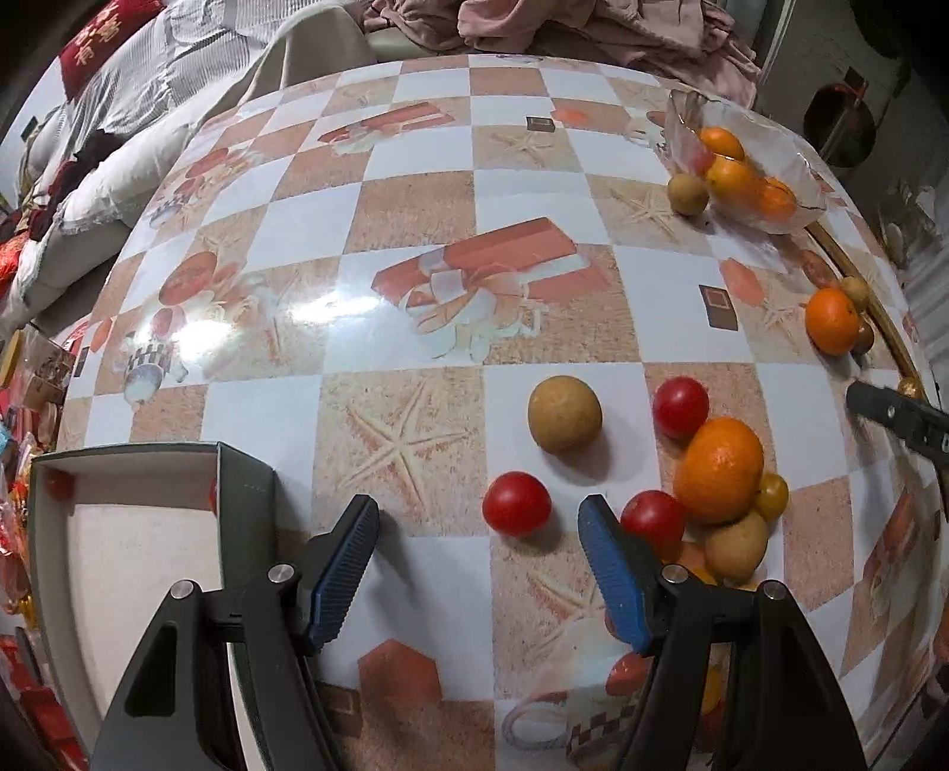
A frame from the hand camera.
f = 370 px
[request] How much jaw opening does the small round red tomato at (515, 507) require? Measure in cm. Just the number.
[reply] 2.1
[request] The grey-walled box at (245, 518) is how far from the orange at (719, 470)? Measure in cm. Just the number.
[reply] 15.5
